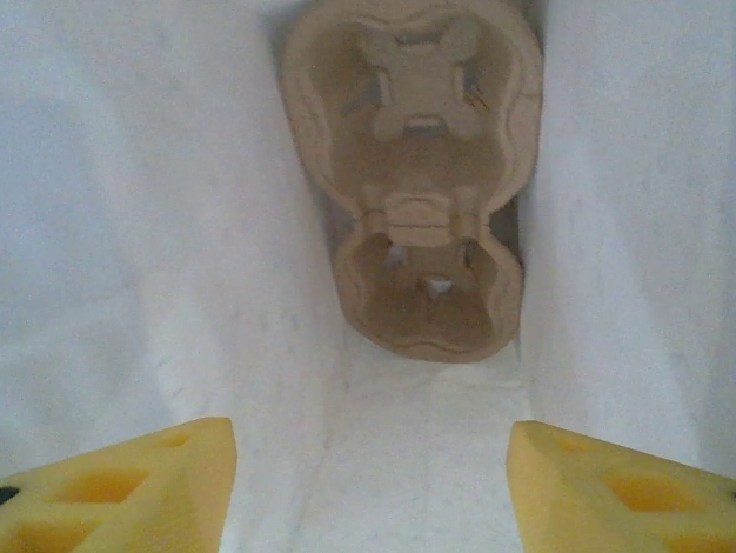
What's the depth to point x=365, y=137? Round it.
Somewhere near 0.24 meters.
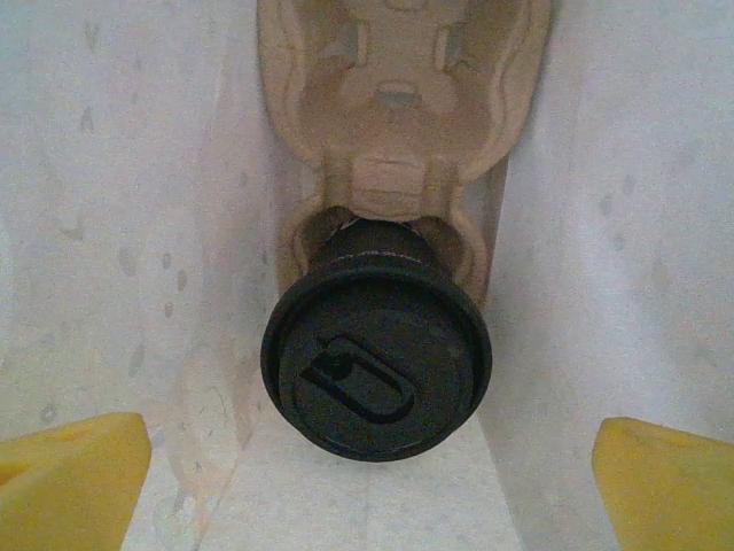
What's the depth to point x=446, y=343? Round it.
Somewhere near 0.16 meters.
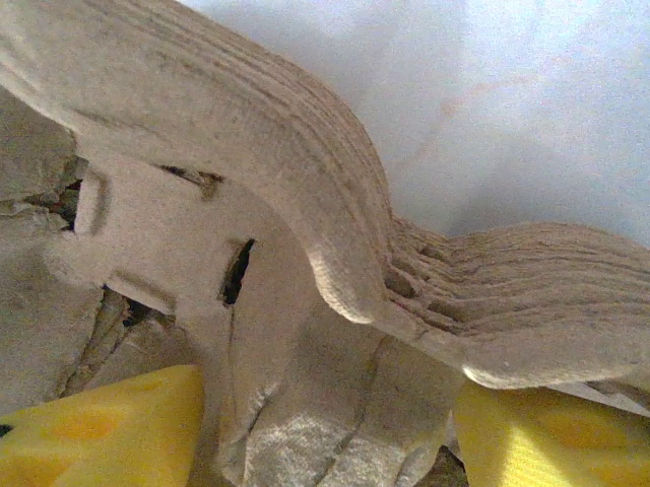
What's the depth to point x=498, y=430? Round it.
Somewhere near 0.07 meters.
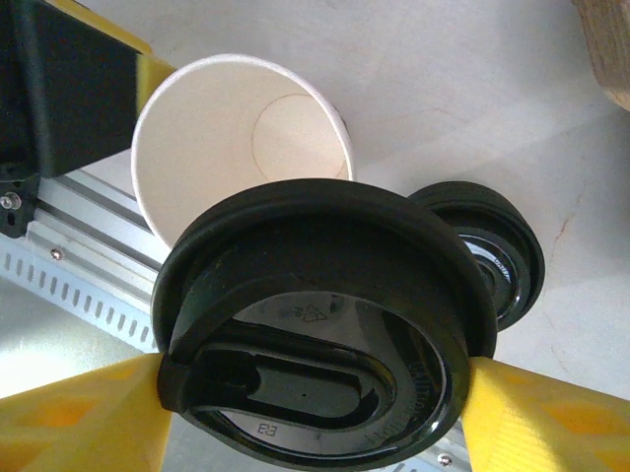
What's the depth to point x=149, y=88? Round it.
Somewhere near 0.15 meters.
